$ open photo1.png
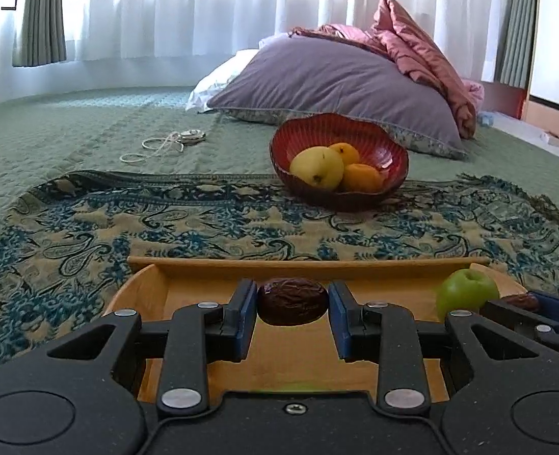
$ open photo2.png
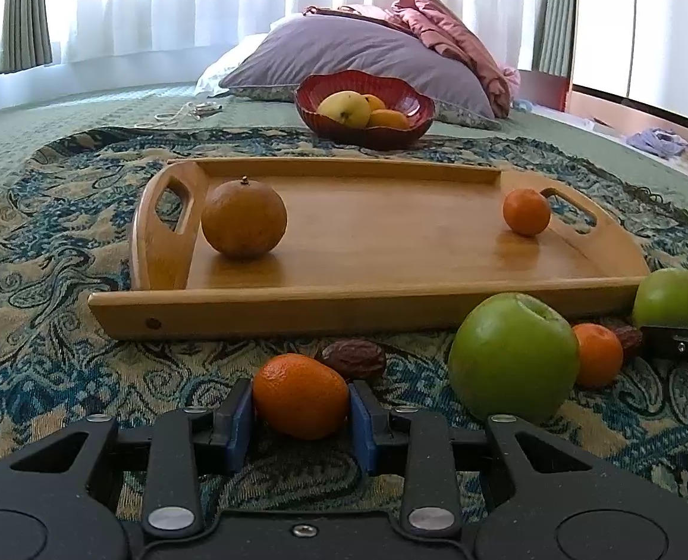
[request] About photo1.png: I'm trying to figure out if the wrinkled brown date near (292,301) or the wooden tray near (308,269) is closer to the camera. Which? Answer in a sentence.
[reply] The wrinkled brown date is closer to the camera.
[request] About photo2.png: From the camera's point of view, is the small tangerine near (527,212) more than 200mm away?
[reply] yes
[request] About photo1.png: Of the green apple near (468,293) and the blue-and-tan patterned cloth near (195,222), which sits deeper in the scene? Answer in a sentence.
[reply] The blue-and-tan patterned cloth is the farther one.
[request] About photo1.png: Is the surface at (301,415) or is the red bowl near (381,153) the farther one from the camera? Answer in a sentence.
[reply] It would be the red bowl near (381,153).
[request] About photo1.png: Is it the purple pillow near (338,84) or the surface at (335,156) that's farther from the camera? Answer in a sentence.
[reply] The purple pillow near (338,84) is further.
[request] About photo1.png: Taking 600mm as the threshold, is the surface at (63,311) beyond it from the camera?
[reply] no
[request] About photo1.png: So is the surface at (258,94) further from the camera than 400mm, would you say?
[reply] yes
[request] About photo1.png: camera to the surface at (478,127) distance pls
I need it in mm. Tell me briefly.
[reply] Depth: 1174mm.
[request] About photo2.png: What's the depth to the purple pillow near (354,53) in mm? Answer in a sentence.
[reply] Its depth is about 976mm.
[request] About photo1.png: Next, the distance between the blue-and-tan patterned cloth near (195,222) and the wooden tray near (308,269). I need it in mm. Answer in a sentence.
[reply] The distance is about 170mm.
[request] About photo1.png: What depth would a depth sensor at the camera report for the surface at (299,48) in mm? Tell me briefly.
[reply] Estimated at 979mm.
